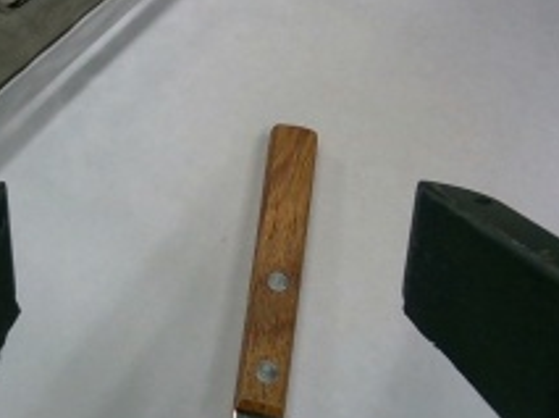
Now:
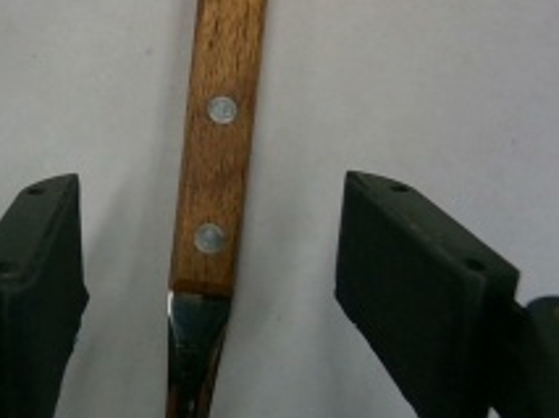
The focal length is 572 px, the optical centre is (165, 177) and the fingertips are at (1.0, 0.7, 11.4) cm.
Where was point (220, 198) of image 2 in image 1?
[275, 343]
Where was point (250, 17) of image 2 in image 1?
[298, 221]
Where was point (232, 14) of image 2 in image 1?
[285, 218]
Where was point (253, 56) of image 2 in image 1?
[299, 247]
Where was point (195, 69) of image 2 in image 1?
[258, 253]
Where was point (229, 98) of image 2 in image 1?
[282, 274]
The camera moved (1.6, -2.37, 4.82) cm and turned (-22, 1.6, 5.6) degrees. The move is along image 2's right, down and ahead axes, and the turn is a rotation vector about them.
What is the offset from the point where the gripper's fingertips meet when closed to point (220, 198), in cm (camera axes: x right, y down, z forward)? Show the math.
Same point in image 1: (275, 343)
Lens distortion: small
Without the rotation = (275, 343) rotated by (22, -1.6, -5.6) degrees = (260, 109)
Shift in y = 109 - 198 = -89 px
Pixels from centre = 109 - 177 = -68 px
Depth = (focal length * move down - pixels from centre * move ahead) / shift = (572 * (-2.37) - (-68) * 4.82) / (-89) = (-1355.64 - (-327.76)) / (-89) = -1027.88 / (-89) = 11.5 cm
Right of the camera = (x - centre x) * depth / focal length = (220 - 165) * 11.5 / 572 = 1.1 cm
Down from the camera = (y - centre y) * depth / focal length = (198 - 177) * 11.5 / 572 = 0.4 cm
Offset = (right, down, depth) - fingertips = (1.1, 0.4, 11.5) - (1.0, 0.7, 11.4) = (0.1, -0.3, 0.1) cm
Would the fingertips close on that exact spot? yes
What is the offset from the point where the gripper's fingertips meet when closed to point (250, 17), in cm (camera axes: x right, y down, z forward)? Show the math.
Same point in image 1: (298, 221)
Lens distortion: small
Without the rotation = (298, 221) rotated by (22, -1.6, -5.6) degrees = (280, -17)
Shift in y = -17 - 17 = -34 px
Pixels from centre = -17 - 177 = -194 px
Depth = (focal length * move down - pixels from centre * move ahead) / shift = (572 * (-2.37) - (-194) * 4.82) / (-34) = (-1355.64 - (-935.08)) / (-34) = -420.56 / (-34) = 12.4 cm
Right of the camera = (x - centre x) * depth / focal length = (250 - 165) * 12.4 / 572 = 1.8 cm
Down from the camera = (y - centre y) * depth / focal length = (17 - 177) * 12.4 / 572 = -3.5 cm
Offset = (right, down, depth) - fingertips = (1.8, -3.5, 12.4) - (1.0, 0.7, 11.4) = (0.8, -4.2, 1.0) cm
Would the fingertips close on that exact spot? no
